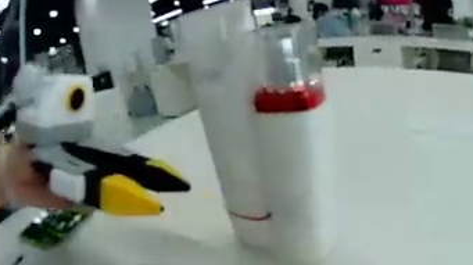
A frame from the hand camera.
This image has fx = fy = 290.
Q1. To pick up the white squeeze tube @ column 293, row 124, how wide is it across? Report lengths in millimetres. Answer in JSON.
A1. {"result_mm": 46}

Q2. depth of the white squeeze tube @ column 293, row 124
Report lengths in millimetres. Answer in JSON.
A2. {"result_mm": 162}

